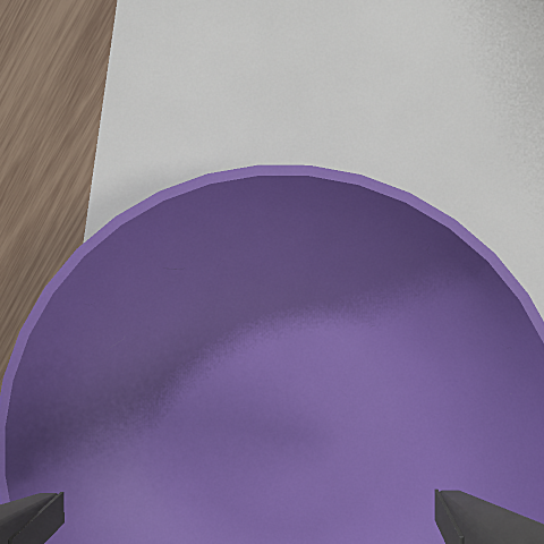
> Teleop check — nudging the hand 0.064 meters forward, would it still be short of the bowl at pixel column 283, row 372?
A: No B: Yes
A
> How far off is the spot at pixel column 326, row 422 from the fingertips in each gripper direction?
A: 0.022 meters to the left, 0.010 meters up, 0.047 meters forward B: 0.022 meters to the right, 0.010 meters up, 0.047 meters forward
B
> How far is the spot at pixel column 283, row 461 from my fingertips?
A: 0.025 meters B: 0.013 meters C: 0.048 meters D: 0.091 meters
C
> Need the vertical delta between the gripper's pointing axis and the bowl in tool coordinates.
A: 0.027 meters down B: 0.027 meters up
B
